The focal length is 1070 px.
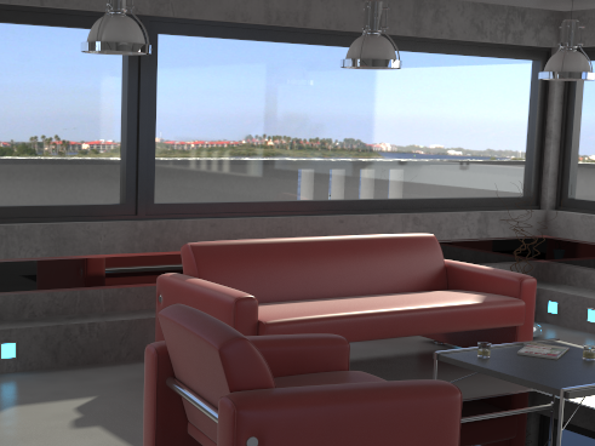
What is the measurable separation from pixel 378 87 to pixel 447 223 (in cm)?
137

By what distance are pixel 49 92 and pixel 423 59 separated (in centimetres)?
348

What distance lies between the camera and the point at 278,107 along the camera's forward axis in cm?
865

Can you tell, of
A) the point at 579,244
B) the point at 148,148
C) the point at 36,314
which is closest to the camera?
the point at 36,314

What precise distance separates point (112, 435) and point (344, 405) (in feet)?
6.47

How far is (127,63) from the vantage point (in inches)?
307

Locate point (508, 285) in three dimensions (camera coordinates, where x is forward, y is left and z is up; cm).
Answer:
(798, -152, -46)

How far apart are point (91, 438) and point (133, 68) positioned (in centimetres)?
312

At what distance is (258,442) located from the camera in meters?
4.13

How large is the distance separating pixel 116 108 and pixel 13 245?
1.29 meters

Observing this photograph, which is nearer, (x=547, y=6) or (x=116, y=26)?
(x=116, y=26)

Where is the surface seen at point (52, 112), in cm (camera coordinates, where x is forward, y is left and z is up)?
(755, 174, 79)

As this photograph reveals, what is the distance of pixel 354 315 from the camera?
6953 millimetres

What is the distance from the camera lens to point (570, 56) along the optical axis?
7888mm

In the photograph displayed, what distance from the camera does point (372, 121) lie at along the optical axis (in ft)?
30.3

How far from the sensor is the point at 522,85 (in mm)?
10195

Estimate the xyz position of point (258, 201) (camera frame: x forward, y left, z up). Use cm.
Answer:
(858, 31, 17)

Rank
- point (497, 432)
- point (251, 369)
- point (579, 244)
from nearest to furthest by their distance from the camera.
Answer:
point (251, 369), point (497, 432), point (579, 244)

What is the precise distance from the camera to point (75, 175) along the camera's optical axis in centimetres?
769

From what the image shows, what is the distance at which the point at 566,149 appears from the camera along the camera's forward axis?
33.8ft

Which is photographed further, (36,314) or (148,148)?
(148,148)

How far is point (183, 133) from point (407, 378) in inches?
98.2

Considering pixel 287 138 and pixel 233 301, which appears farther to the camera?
pixel 287 138
